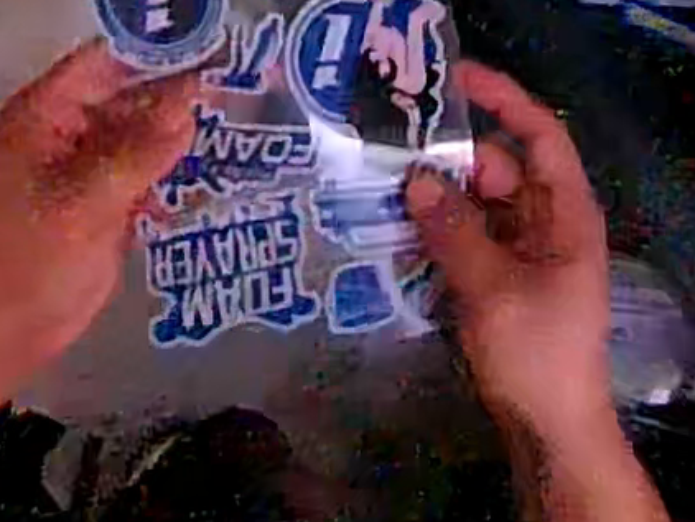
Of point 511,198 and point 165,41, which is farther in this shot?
point 511,198

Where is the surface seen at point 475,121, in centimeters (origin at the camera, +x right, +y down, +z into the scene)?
(5.2, -5.7, 42.5)

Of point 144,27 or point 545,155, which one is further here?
point 545,155

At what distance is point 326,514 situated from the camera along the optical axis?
449 millimetres

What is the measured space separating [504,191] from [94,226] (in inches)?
6.43

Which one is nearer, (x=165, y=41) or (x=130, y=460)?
(x=165, y=41)

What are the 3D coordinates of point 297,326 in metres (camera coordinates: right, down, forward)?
(-0.021, 0.027, 0.442)

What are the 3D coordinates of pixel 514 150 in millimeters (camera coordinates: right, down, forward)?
(69, -45, 425)

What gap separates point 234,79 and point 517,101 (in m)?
0.115

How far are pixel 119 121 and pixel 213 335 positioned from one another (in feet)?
0.327

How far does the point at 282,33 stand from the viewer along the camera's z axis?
396 millimetres

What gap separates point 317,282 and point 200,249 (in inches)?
1.94

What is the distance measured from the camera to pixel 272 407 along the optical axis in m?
0.448

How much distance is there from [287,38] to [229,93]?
30mm

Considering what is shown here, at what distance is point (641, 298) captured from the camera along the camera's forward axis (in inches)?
33.65

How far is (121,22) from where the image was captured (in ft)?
1.258

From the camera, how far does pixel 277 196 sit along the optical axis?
420 millimetres

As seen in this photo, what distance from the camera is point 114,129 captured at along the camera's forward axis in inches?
15.71

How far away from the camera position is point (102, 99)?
39.4 centimetres

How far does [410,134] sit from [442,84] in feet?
0.079

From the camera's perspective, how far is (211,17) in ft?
1.273
